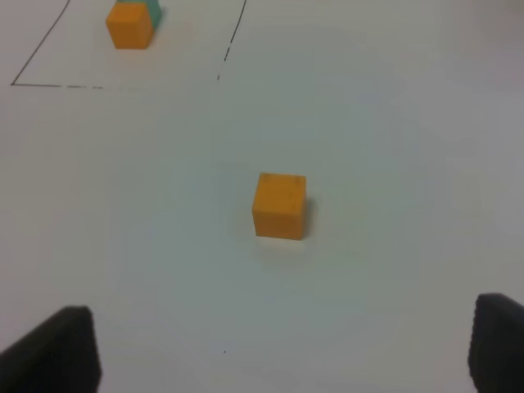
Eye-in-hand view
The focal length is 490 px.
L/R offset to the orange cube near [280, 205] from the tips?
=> Right: 1.2 cm
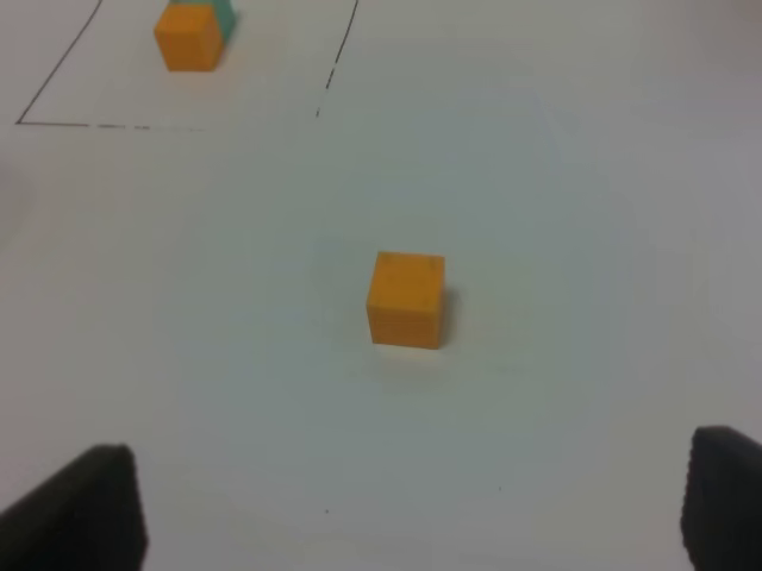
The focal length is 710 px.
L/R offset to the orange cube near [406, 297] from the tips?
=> Right: 1.2 cm
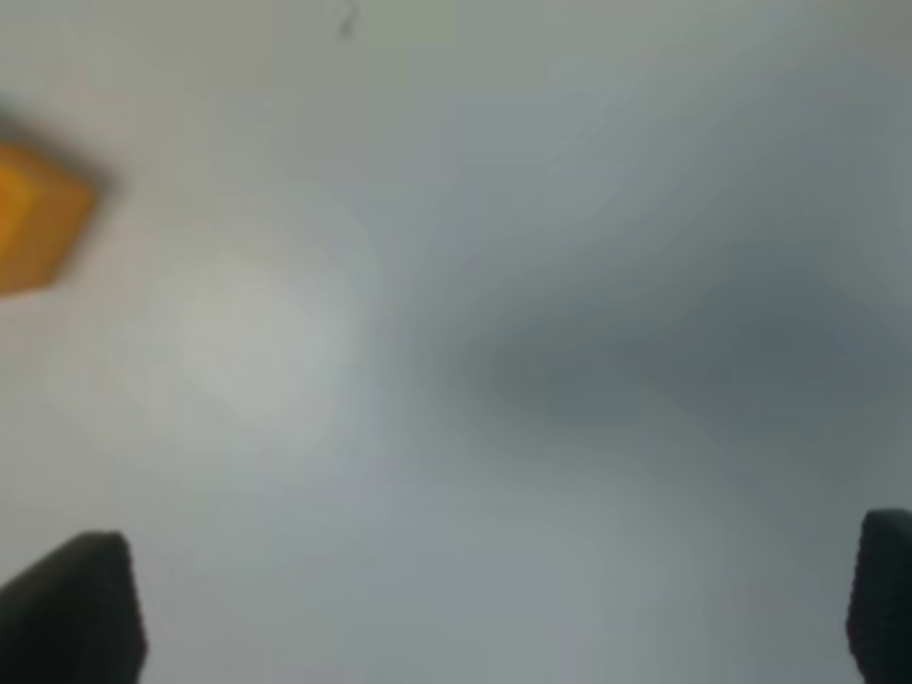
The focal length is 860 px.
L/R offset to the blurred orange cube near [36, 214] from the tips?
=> Left: 12.6 cm
